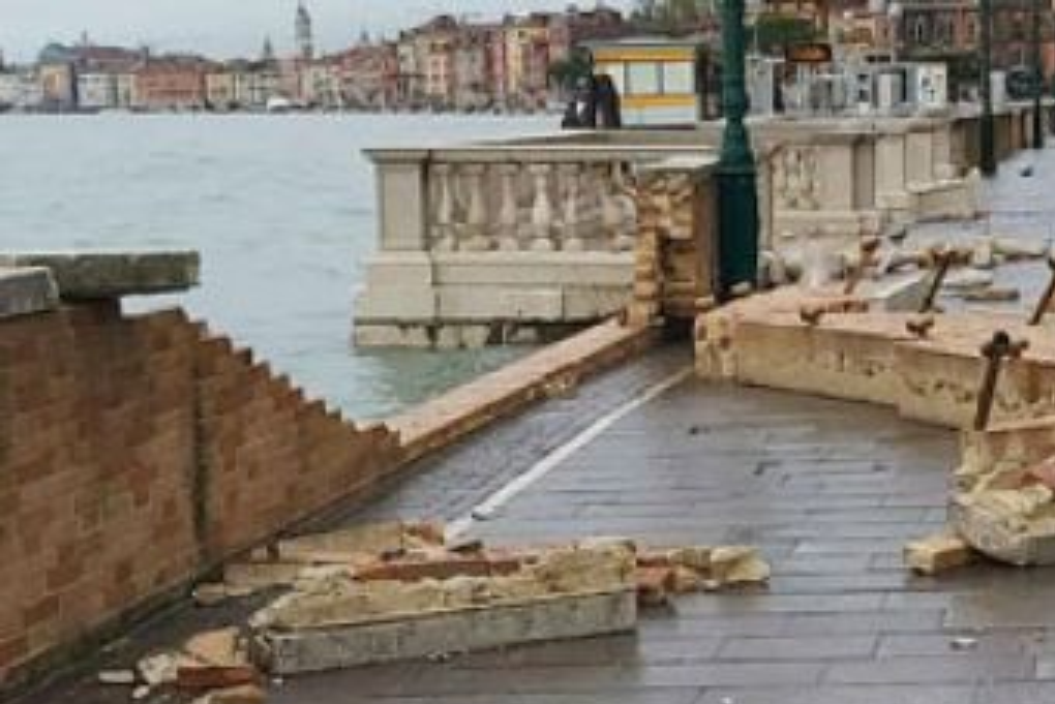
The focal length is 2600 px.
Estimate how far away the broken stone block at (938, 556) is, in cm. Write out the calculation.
Edge pixels: (906, 566), (969, 546)
True span ≈ 22.5 cm
Span in the image = √((969 - 906)² + (566 - 546)²) = 66 px
Depth = focal length · true span / span in the image = 2600 · 22.5 / 66 = 886.4 cm
